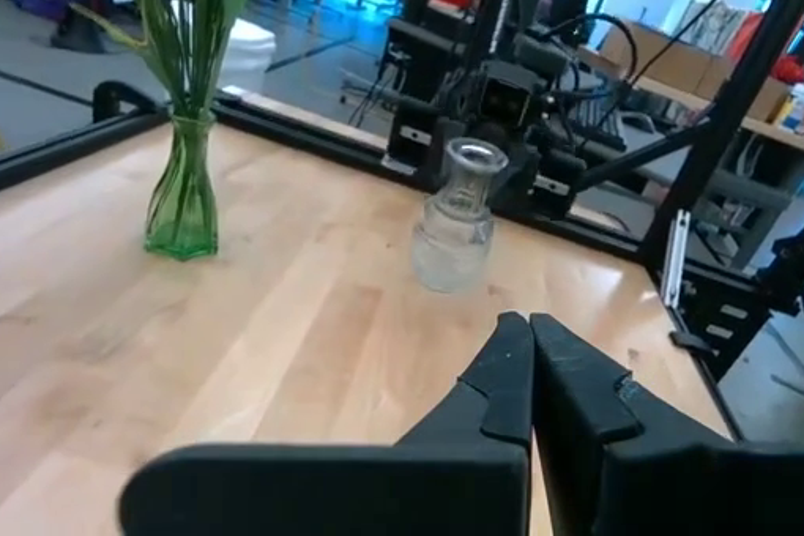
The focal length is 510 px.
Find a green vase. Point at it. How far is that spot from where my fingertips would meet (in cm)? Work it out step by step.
Where the fingertips would meet: pixel (525, 346), depth ~ 11.0 cm
Green vase: pixel (182, 223), depth ~ 44.5 cm
Forward = object depth - fingertip depth = 44.5 - 11.0 = 33.5 cm
Right of the fingertips ~ -27.0 cm
Down from the fingertips ~ -4.9 cm
Total distance = sqrt(forward**2 + right**2 + down**2) = sqrt(33.5**2 + (-27.0)**2 + (-4.9)**2) = 43.3 cm
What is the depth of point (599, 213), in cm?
93.7
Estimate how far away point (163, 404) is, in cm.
32.8
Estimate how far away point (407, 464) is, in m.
0.04
